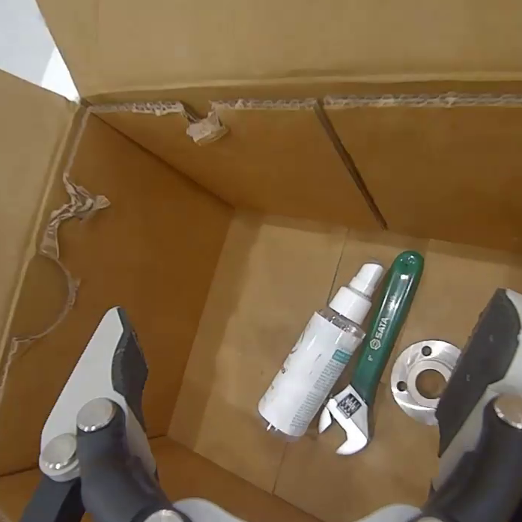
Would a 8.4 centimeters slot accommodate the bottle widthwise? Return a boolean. True
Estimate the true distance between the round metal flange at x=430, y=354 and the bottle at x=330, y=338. About 6.8 centimeters
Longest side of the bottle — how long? About 13.7 centimeters
